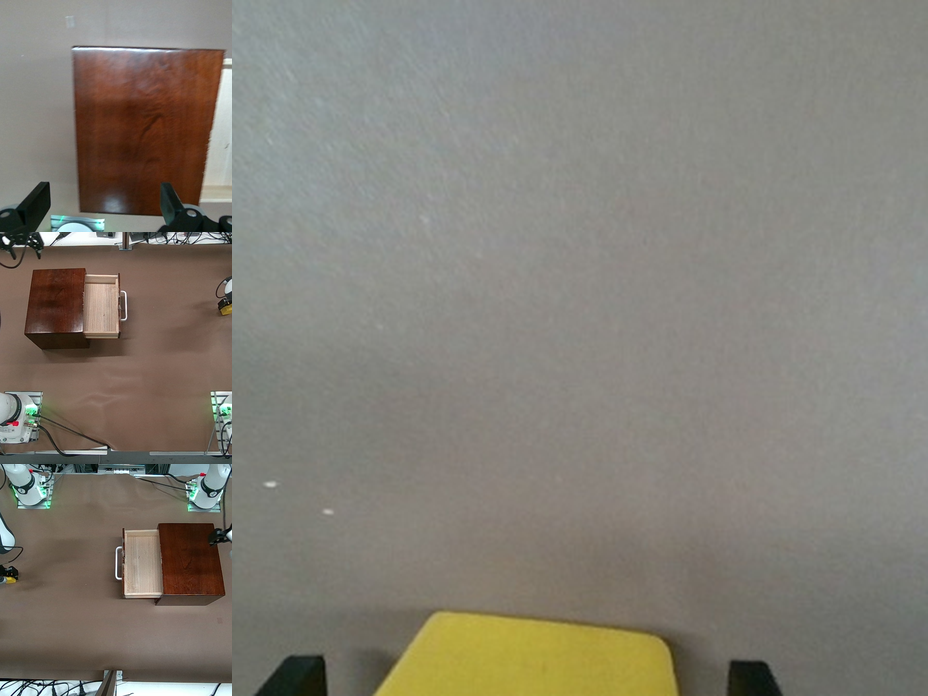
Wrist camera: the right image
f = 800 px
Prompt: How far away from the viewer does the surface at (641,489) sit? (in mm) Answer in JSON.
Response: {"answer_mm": 161}

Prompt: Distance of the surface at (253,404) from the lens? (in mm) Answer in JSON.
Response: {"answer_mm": 164}

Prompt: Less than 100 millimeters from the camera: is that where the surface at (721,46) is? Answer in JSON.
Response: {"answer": false}

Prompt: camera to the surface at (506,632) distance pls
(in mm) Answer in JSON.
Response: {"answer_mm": 154}

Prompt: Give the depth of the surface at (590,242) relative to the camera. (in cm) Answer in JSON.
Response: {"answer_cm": 16}

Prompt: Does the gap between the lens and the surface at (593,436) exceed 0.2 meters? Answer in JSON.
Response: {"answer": false}

